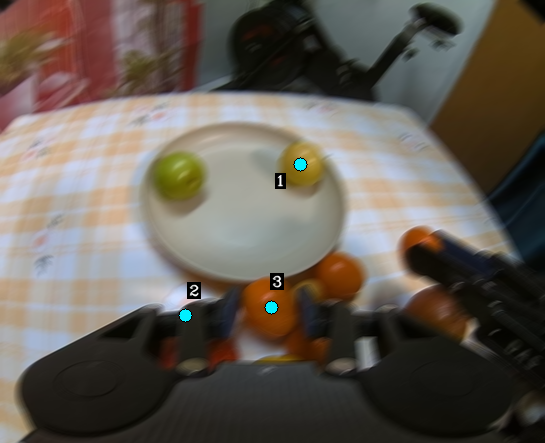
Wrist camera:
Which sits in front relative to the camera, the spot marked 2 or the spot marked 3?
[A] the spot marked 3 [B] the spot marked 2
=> B
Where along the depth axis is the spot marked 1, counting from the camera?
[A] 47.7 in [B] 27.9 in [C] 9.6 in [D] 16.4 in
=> C
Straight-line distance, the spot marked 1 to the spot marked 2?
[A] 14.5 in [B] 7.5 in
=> B
